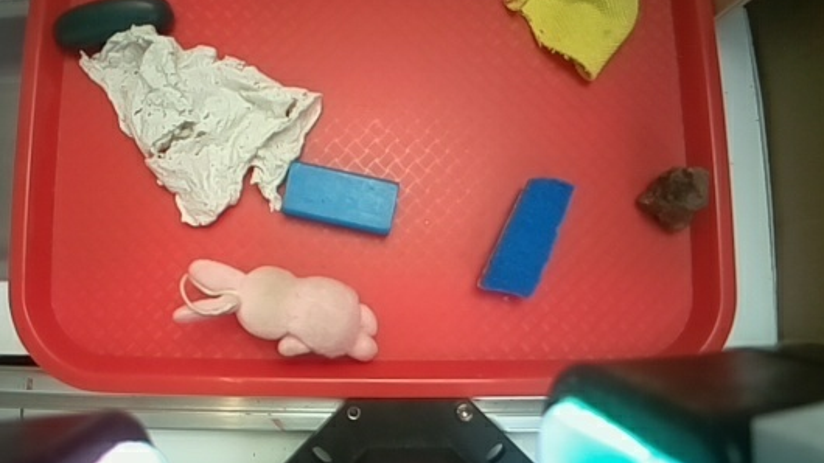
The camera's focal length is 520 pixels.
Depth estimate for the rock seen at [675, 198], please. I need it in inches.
10.8 in
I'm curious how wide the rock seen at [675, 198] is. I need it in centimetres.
3.8 cm
